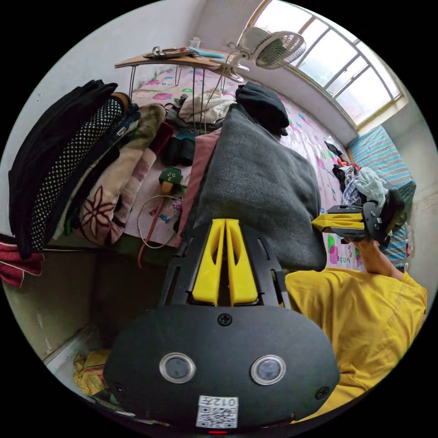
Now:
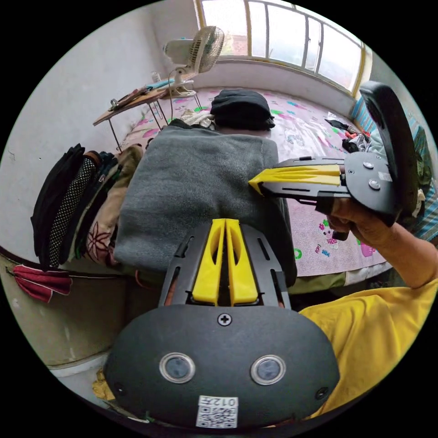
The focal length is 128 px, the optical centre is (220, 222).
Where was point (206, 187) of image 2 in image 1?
[291, 197]
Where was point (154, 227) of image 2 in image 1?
[261, 223]
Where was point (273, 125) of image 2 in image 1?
[286, 134]
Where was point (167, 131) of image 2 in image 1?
[241, 117]
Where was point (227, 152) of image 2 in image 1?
[294, 168]
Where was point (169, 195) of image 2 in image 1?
[270, 195]
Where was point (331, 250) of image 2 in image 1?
hidden
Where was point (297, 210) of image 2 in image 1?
hidden
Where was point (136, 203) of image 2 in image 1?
[240, 192]
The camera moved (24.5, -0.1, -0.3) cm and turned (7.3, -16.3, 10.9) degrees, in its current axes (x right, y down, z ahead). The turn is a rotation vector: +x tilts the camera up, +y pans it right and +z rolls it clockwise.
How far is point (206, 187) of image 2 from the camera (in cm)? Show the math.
In image 1: (291, 197)
Lens distortion: too large to triangulate
Depth by eye ≈ 22.1 cm
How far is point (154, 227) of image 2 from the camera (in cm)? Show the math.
In image 1: (261, 223)
Lens distortion: too large to triangulate
Depth by eye ≈ 19.7 cm
